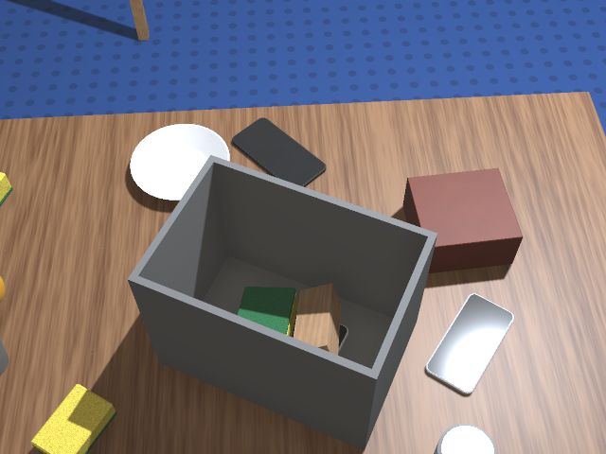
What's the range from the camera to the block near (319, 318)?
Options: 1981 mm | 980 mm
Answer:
980 mm
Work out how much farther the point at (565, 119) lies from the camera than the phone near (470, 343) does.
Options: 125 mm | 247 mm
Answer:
247 mm
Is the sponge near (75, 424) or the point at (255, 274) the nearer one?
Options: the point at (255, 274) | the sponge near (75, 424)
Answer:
the sponge near (75, 424)
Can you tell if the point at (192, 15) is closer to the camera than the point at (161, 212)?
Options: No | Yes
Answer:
No
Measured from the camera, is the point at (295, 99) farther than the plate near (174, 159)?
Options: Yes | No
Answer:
Yes
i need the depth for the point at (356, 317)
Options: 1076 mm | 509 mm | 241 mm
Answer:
1076 mm
